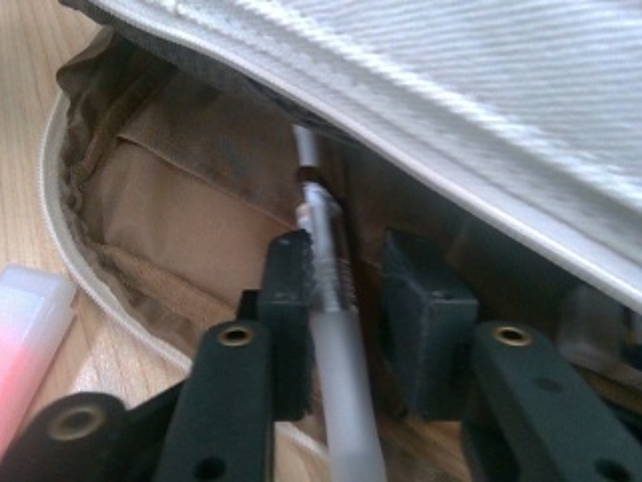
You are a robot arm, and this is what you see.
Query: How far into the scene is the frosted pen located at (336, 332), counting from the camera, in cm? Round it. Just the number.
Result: 9
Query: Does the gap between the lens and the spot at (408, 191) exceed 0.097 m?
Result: yep
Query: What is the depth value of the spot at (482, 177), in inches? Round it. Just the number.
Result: 3
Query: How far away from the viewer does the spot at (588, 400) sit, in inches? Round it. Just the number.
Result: 2
